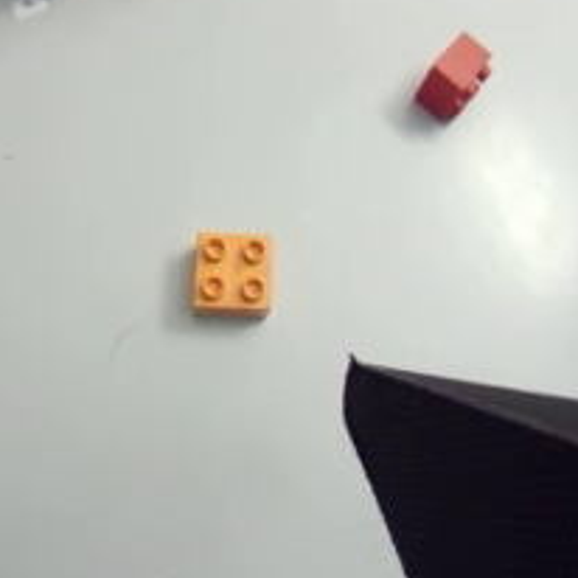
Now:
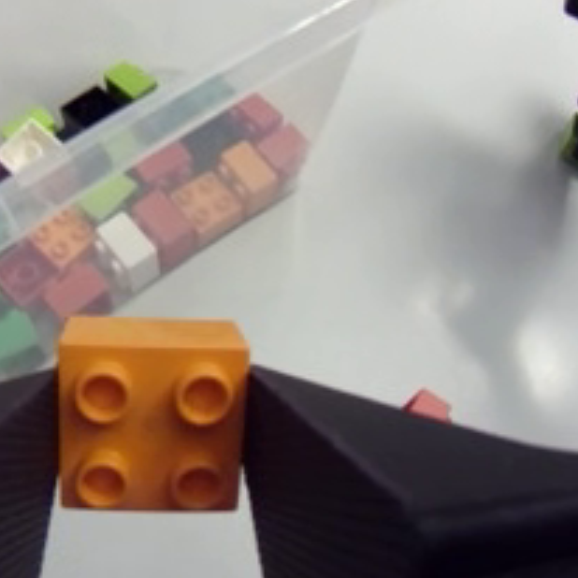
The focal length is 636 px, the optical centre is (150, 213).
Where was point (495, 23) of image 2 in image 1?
out of view
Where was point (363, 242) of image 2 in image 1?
out of view
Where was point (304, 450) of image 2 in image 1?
on the gripper
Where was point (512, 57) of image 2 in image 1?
out of view
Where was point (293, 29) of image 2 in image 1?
out of view
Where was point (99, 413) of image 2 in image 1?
moved
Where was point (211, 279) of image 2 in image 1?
out of view
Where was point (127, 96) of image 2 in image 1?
out of view
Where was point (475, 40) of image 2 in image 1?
out of view
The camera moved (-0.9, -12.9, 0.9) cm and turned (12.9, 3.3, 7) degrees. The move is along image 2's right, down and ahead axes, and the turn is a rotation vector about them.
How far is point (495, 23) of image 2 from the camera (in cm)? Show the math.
Same point in image 1: out of view, so can't triangulate
Depth ≈ 48.0 cm
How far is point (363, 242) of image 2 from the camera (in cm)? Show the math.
Same point in image 1: out of view, so can't triangulate
Depth ≈ 37.5 cm
